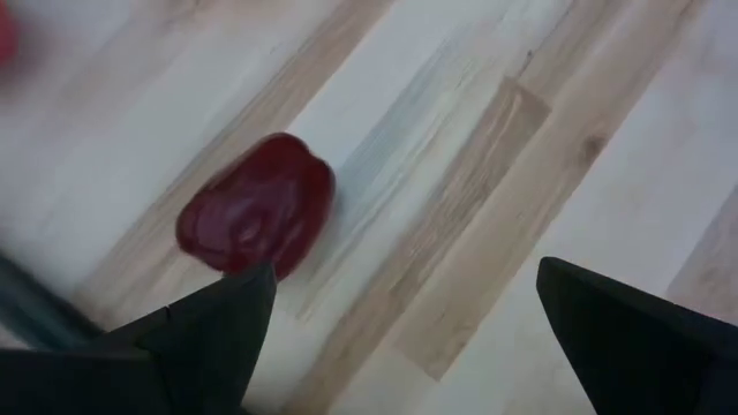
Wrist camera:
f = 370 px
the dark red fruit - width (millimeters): 76
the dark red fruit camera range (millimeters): 182
